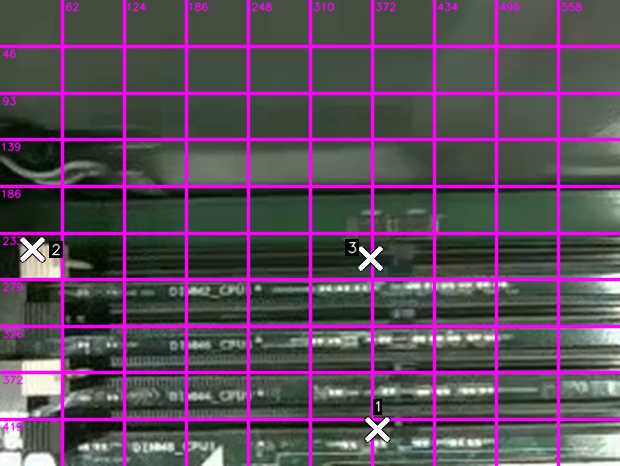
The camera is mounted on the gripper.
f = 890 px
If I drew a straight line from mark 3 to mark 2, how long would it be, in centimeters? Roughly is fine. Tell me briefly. Just about 6 cm.
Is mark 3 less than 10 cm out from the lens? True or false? false
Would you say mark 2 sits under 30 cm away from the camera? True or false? true
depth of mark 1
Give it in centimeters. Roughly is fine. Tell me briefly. It's 17 cm away.
